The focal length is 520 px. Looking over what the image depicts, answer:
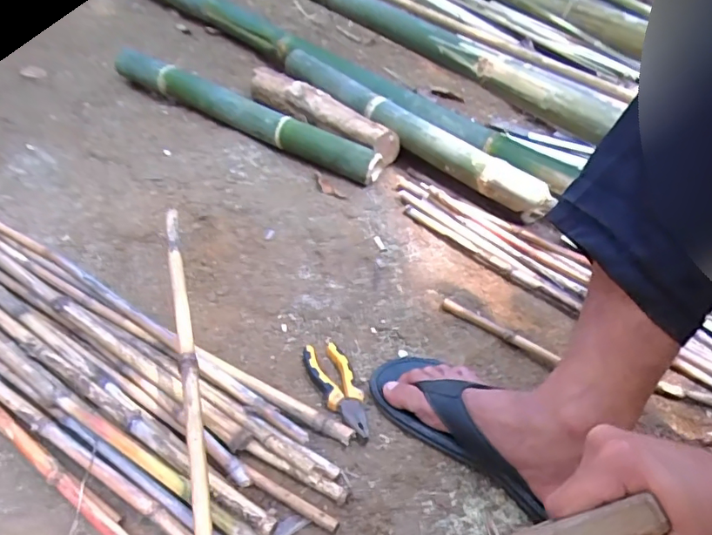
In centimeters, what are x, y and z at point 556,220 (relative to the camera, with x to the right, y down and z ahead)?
(19.5, -4.5, 50.3)

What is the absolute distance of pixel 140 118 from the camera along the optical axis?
1.057m

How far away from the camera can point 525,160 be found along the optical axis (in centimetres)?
96.4

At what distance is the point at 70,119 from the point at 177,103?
219mm

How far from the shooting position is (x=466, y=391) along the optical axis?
1.735 ft

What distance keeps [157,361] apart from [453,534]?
350 millimetres

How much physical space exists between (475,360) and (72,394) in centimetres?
46.4

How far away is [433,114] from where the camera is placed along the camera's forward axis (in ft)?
3.531

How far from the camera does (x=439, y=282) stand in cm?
79.1

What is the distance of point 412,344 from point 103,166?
638 mm

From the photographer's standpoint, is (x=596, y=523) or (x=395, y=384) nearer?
(x=596, y=523)

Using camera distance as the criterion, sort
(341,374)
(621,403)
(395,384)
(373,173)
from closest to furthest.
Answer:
1. (621,403)
2. (395,384)
3. (341,374)
4. (373,173)

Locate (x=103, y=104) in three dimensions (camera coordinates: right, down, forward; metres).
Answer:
(-0.544, -0.349, 1.116)

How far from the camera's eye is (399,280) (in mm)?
786

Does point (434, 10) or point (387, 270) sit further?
point (434, 10)

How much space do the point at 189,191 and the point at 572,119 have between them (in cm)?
65.2

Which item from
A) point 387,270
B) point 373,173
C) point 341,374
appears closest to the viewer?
point 341,374

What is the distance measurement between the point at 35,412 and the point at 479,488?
442 mm

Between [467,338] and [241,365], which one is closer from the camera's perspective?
[241,365]

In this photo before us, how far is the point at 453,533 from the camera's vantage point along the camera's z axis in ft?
1.571

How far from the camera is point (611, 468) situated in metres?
0.276

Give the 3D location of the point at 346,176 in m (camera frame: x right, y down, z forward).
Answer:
(-0.017, -0.166, 0.948)

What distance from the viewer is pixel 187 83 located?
3.574 ft
